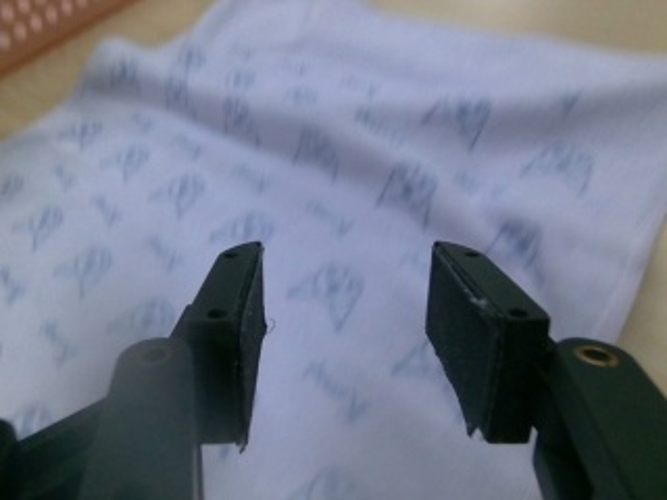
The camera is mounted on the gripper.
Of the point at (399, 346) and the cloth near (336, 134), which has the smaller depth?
The point at (399, 346).
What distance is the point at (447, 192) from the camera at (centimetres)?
21.5 cm.
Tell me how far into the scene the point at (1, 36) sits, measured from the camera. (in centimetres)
35.4 cm.
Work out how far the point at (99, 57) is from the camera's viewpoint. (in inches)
14.1 in.
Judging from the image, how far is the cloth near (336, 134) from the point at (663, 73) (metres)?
0.172 m.
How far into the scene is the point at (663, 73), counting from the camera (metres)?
0.244 m.
